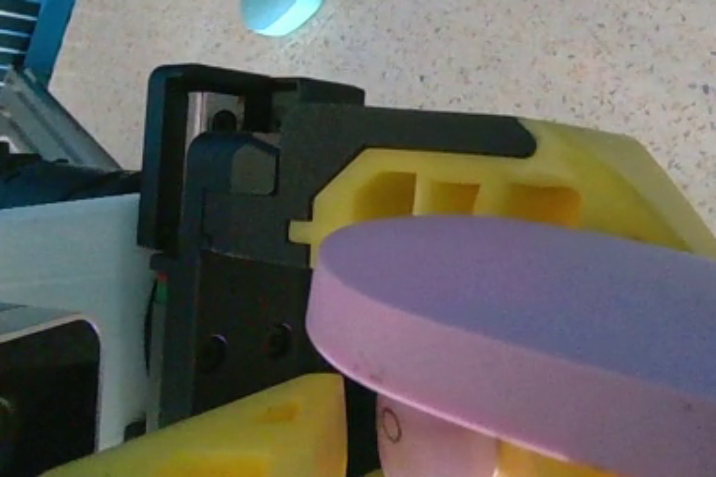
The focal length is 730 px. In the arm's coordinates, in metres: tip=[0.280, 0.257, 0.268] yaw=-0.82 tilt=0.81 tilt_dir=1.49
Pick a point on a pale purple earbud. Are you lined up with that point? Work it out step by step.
Pale purple earbud: pixel (444, 466)
Going straight down, the gripper lands at: (427, 406)
Offset right in the image ≈ 0.002 m
Offset up in the image ≈ -0.007 m
Image right, in the arm's axes = (cos(yaw), sin(yaw)) = (cos(-0.82), sin(-0.82)) = (0.682, -0.731)
Image up, in the arm's axes = (-sin(yaw), cos(yaw)) = (0.731, 0.682)
Move = offset right · image right + offset up · image up = 0.002 · (0.682, -0.731) + (-0.007) · (0.731, 0.682) = (-0.004, -0.006) m
Target = tip + move = (0.280, 0.257) + (-0.004, -0.006) = (0.276, 0.251) m
Distance to move = √((-0.004)² + (-0.006)²) = 0.007 m
Lined up (within 0.02 m)? 0.007 < 0.02, so yes
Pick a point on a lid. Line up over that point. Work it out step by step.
Lid: pixel (628, 357)
Going straight down, the gripper lands at: (427, 406)
Offset right in the image ≈ 0.036 m
Offset up in the image ≈ 0.013 m
Image right, in the arm's axes = (cos(yaw), sin(yaw)) = (cos(-0.82), sin(-0.82)) = (0.682, -0.731)
Image up, in the arm's axes = (-sin(yaw), cos(yaw)) = (0.731, 0.682)
Move = offset right · image right + offset up · image up = 0.036 · (0.682, -0.731) + 0.013 · (0.731, 0.682) = (0.034, -0.017) m
Target = tip + move = (0.280, 0.257) + (0.034, -0.017) = (0.314, 0.240) m
Distance to move = √(0.034² + (-0.017)²) = 0.038 m
Already lined up (within 0.02 m)? 0.038 ≥ 0.02, so no
